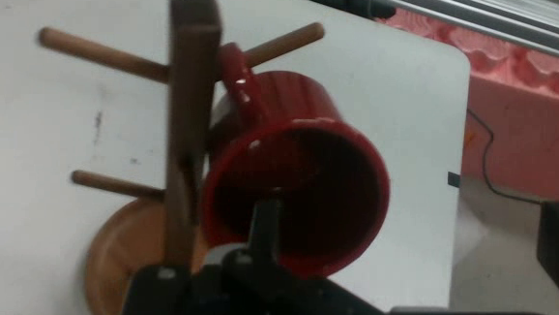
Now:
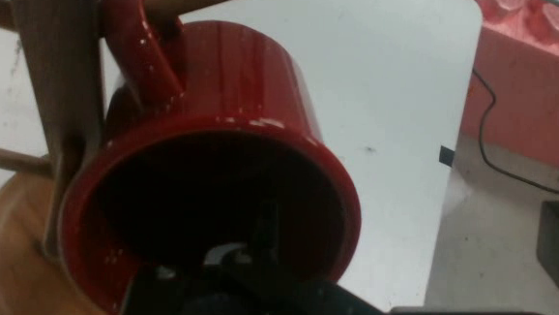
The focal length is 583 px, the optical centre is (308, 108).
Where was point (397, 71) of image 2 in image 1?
[404, 114]
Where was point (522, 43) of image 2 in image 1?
[513, 87]
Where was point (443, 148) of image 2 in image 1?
[450, 173]
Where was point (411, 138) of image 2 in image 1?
[422, 167]
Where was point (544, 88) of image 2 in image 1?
[539, 127]
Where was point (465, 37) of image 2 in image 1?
[457, 82]
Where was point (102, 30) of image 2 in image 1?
[218, 77]
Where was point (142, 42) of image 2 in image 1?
[243, 81]
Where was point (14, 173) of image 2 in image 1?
[105, 220]
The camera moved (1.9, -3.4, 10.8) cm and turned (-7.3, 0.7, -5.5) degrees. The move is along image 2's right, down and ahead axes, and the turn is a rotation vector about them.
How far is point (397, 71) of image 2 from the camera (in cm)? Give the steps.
Same point in image 1: (404, 114)
Lens distortion: small
Without the rotation = (404, 114) rotated by (7.3, -0.7, 5.5) degrees = (400, 48)
Shift in y = 48 − 71 = -23 px
Pixels from centre = 48 − 108 = -60 px
Depth = (focal length × move down − pixels from centre × move ahead) ÷ shift = (583 × (-3.4) − (-60) × 10.8) ÷ (-23) = (-1982.2 − (-648)) ÷ (-23) = -1334.2 ÷ (-23) = 58.0 cm
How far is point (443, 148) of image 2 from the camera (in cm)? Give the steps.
Same point in image 1: (450, 173)
Lens distortion: small
Without the rotation = (450, 173) rotated by (7.3, -0.7, 5.5) degrees = (438, 111)
Shift in y = 111 − 148 = -37 px
Pixels from centre = 111 − 108 = 3 px
Depth = (focal length × move down − pixels from centre × move ahead) ÷ shift = (583 × (-3.4) − 3 × 10.8) ÷ (-37) = (-1982.2 − 32.4) ÷ (-37) = -2014.6 ÷ (-37) = 54.4 cm
